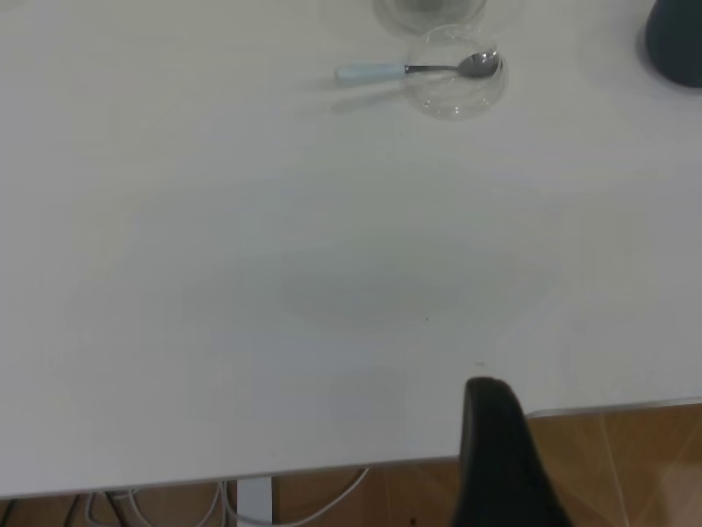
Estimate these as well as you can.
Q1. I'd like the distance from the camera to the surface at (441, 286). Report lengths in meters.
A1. 0.494 meters.

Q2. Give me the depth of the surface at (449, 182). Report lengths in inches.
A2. 21.0 inches.

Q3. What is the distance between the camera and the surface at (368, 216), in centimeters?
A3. 52.4 centimeters.

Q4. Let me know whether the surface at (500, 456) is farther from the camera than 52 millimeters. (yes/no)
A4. Yes.

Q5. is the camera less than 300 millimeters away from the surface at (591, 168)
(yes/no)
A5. No.

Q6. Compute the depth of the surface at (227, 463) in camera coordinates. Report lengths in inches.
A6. 17.6 inches.

